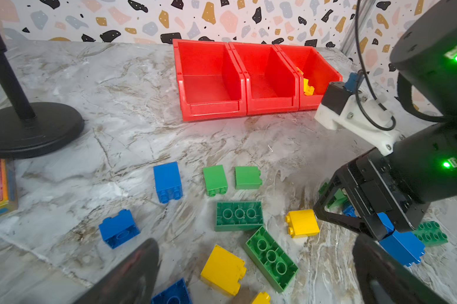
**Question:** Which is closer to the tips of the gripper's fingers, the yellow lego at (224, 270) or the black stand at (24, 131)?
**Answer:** The yellow lego.

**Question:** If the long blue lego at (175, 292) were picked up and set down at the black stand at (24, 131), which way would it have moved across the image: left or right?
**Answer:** Left.

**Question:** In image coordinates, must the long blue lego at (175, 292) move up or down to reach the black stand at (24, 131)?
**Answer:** Up.

